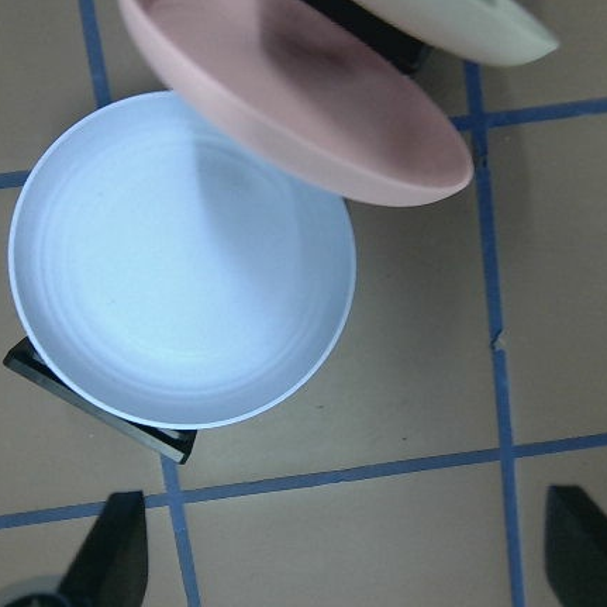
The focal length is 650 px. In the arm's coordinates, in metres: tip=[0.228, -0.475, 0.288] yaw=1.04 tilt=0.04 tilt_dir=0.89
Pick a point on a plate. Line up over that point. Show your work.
Plate: pixel (183, 272)
Going straight down, the gripper lands at: (296, 315)
Offset right in the image ≈ -0.070 m
Offset up in the image ≈ 0.027 m
Image right, in the arm's axes = (cos(yaw), sin(yaw)) = (cos(1.04), sin(1.04)) = (0.506, 0.862)
Image up, in the arm's axes = (-sin(yaw), cos(yaw)) = (-0.862, 0.506)
Move = offset right × image right + offset up × image up = -0.070 × (0.506, 0.862) + 0.027 × (-0.862, 0.506) = (-0.059, -0.047) m
Goal = tip + move = (0.228, -0.475) + (-0.059, -0.047) = (0.169, -0.522) m
Distance to move = √((-0.059)² + (-0.047)²) = 0.075 m
Lined up to begin with (within 0.02 m)? 0.075 ≥ 0.02, so no
